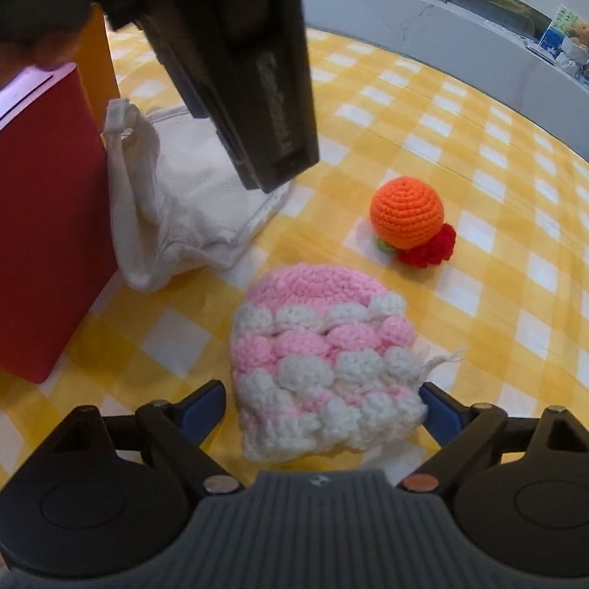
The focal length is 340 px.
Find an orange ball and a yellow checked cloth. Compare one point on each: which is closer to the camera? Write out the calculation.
Orange ball: pixel (406, 209), depth: about 16.9 cm
Yellow checked cloth: pixel (542, 291), depth: about 20.7 cm
Comparison: 16.9 < 20.7
Closer to the camera: orange ball
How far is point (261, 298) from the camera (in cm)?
13.0
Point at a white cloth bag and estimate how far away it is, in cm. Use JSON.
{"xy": [212, 219], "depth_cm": 18.2}
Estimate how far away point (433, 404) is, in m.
0.108
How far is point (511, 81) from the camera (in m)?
1.055
